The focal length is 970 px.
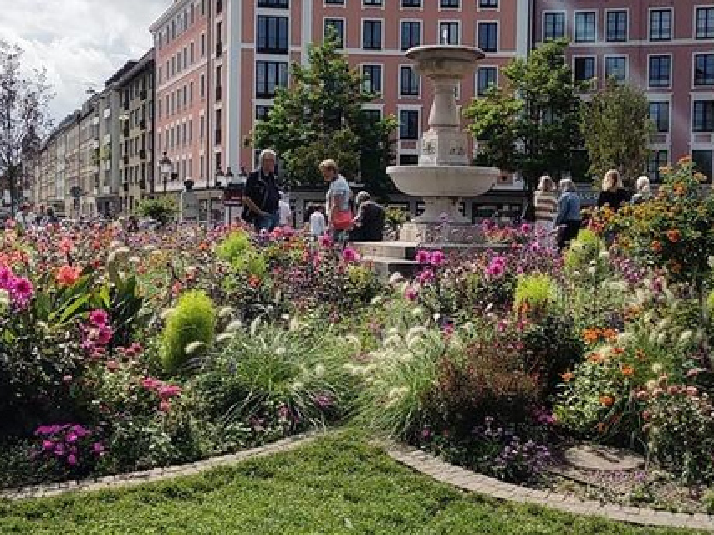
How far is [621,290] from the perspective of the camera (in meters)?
8.22

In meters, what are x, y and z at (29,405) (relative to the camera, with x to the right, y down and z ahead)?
(-2.18, 0.92, 6.54)

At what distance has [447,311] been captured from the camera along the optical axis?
29.1 feet

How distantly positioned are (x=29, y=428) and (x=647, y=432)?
4.08 m

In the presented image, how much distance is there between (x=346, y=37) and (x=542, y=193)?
147ft

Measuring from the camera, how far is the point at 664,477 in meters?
5.99

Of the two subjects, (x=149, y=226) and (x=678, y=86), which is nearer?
(x=149, y=226)

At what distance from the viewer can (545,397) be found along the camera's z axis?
714 cm

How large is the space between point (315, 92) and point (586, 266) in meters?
41.5

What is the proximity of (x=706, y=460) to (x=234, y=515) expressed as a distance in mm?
2947

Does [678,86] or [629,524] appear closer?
[629,524]

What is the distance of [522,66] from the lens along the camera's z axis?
52.8 metres

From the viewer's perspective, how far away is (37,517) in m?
5.36

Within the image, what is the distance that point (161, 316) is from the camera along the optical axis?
8840 millimetres

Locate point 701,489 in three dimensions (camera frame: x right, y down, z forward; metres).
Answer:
(2.08, 1.34, 5.82)

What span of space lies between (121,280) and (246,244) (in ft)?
12.1

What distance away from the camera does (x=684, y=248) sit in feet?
24.9

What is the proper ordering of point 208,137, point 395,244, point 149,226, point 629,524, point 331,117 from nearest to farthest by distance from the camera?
1. point 629,524
2. point 395,244
3. point 149,226
4. point 331,117
5. point 208,137

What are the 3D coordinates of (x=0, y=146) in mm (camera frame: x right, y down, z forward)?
(-17254, -5889, 47427)

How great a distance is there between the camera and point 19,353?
6427mm

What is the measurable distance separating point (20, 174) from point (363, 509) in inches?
1875

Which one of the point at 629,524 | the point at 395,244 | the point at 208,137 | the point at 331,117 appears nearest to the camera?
the point at 629,524

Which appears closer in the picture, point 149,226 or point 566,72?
point 149,226
